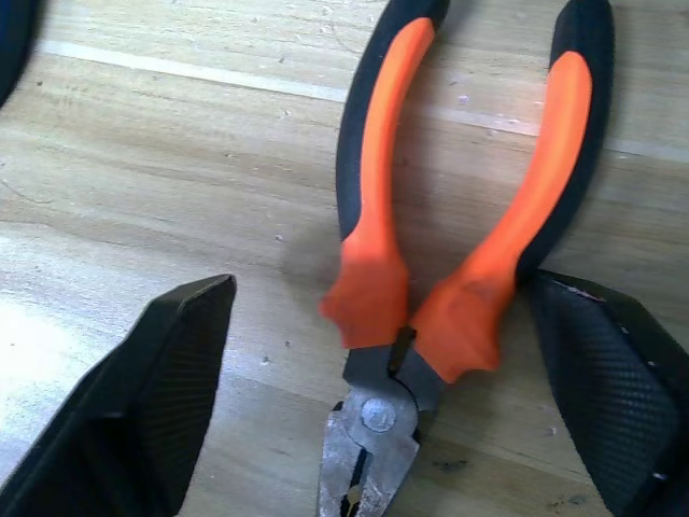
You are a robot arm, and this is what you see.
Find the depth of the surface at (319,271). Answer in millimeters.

115

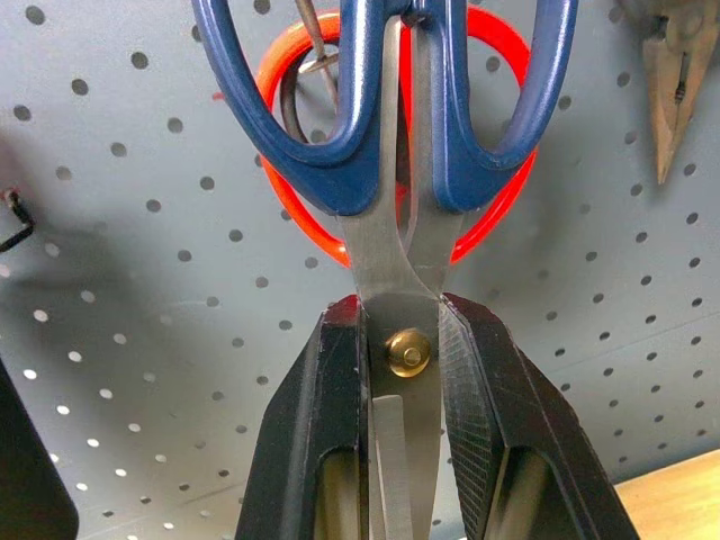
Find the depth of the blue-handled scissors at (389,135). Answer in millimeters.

81

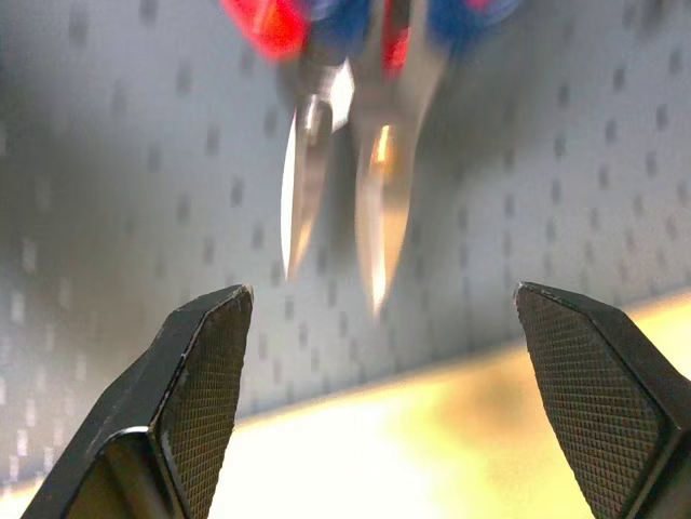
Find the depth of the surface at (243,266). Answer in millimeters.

216

